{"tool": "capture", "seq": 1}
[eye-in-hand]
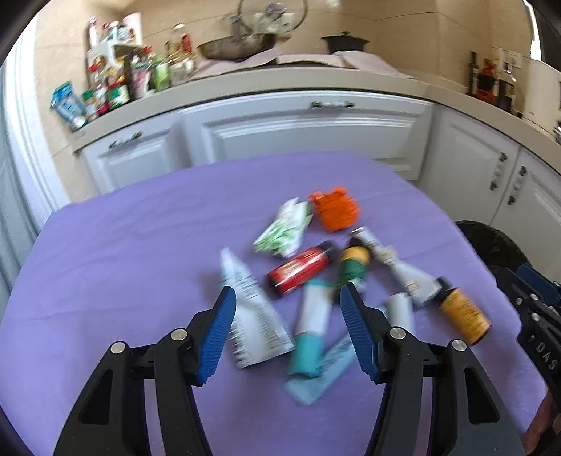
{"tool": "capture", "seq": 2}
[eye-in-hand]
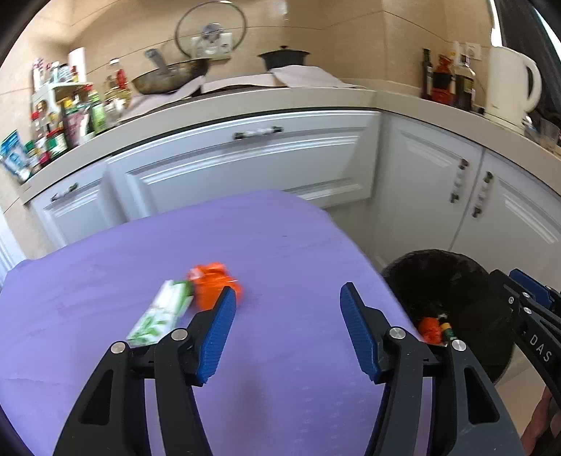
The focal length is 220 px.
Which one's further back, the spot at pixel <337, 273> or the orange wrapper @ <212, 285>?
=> spot at pixel <337, 273>
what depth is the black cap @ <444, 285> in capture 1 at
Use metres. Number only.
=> 0.149
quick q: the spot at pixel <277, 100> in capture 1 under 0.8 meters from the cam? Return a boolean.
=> true
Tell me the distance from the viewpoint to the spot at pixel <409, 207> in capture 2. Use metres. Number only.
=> 0.622
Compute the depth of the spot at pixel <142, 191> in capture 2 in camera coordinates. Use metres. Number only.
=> 0.489
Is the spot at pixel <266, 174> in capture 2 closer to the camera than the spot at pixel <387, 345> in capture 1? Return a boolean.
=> false
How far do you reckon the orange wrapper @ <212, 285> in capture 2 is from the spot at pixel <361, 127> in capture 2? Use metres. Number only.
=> 0.615
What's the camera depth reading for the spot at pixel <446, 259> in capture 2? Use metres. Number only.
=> 0.325
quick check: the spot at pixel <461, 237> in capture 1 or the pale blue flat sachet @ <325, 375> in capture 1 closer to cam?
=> pale blue flat sachet @ <325, 375> in capture 1
